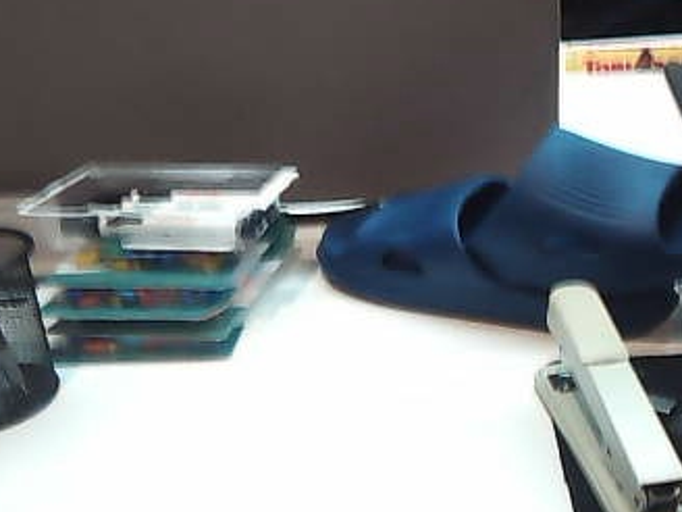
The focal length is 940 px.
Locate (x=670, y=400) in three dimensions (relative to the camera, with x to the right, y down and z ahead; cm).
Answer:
(18.4, 8.1, 51.6)

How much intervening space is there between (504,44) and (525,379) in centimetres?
30.8

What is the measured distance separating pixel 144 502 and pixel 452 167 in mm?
416

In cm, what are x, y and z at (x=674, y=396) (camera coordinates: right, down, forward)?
(18.9, 7.9, 52.2)

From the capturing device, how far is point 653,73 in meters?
1.253

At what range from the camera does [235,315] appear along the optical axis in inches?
26.03

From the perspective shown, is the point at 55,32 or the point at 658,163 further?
the point at 55,32

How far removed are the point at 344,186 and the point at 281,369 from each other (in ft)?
0.820

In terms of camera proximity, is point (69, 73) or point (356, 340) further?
point (69, 73)

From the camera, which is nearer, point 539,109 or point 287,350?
point 287,350

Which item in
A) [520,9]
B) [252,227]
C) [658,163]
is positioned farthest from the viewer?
[520,9]

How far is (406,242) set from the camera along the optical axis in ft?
2.179

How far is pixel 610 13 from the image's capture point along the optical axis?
253.3 cm

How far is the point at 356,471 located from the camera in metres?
0.503

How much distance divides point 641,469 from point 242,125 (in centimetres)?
49.0

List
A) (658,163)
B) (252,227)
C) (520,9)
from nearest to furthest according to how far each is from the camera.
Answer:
(658,163) → (252,227) → (520,9)

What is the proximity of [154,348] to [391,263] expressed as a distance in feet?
0.568

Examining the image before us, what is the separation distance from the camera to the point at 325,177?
2.681ft

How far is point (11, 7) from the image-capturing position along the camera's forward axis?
2.559ft

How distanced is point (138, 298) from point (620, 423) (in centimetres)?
34.8

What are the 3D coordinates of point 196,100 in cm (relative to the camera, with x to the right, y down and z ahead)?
(-11.9, -12.9, 79.9)

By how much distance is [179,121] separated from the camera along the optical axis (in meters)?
0.808

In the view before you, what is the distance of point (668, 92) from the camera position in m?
1.166
